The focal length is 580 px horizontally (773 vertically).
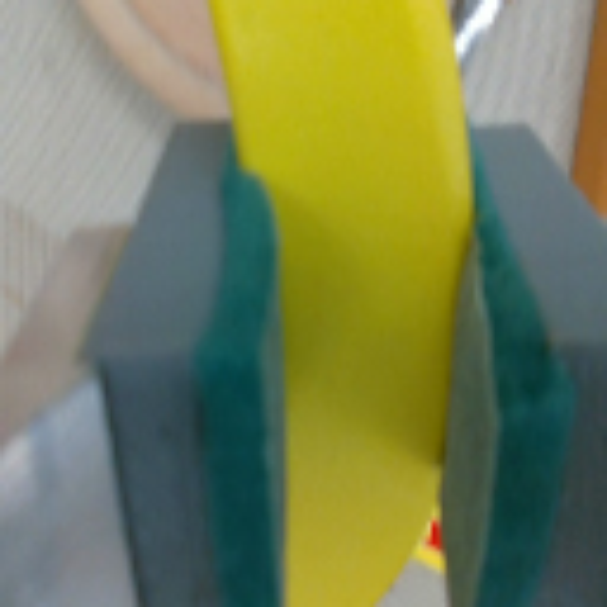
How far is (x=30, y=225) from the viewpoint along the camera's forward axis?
0.610 ft

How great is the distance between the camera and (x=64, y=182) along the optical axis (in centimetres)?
18.3

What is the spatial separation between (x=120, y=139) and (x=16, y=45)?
3.5cm

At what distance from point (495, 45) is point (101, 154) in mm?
128

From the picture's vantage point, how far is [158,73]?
6.18 inches

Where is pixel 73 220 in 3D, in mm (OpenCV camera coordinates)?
(-73, -21, 187)

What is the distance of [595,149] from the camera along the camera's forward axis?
187 mm

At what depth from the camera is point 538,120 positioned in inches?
7.65

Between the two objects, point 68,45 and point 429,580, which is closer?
point 68,45

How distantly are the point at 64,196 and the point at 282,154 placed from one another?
0.14 meters

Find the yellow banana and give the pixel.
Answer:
(343, 215)

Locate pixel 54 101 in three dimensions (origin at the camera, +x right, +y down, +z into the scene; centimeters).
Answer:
(-7.5, -4.7, 17.7)

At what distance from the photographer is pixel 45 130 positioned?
0.18 m

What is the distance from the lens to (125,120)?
180 mm

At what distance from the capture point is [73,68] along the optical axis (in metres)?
0.17
